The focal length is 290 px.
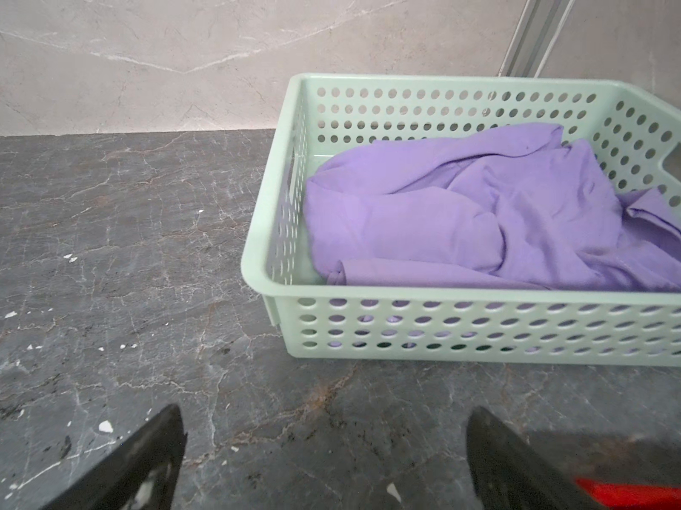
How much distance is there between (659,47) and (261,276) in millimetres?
395

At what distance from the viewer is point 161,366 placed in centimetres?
17.9

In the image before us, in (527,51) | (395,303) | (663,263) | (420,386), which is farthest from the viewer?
(527,51)

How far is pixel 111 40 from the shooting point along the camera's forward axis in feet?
1.07

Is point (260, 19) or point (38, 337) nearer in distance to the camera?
point (38, 337)

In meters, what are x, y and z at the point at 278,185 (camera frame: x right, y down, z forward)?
(-0.037, -0.038, 0.167)

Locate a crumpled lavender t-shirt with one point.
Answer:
[488,211]

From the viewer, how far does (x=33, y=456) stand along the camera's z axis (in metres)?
0.14

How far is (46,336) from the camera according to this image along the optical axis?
0.19 metres

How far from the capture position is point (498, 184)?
0.28 meters

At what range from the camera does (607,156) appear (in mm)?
309

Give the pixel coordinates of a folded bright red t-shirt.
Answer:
(665, 494)

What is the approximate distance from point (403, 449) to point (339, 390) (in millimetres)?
45

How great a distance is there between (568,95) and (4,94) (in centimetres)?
66.5

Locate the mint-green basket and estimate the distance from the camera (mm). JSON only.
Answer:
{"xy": [488, 298], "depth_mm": 125}

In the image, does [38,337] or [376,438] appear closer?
[376,438]

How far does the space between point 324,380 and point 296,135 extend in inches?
7.10

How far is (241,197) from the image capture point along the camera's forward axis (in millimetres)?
291

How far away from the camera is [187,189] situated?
0.30 metres

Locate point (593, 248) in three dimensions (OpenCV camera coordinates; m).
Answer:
(0.210, -0.005, 0.248)
